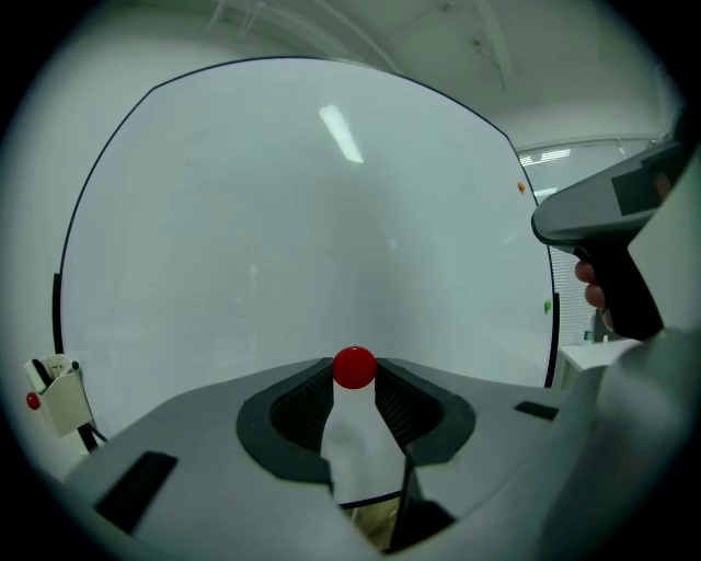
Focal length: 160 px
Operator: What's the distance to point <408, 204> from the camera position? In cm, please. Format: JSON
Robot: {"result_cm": 19.0}
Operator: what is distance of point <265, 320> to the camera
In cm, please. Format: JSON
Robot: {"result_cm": 14.0}
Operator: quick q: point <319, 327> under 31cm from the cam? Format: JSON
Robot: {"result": true}
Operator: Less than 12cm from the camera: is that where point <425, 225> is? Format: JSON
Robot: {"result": false}
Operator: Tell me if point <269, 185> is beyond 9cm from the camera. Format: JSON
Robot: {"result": true}
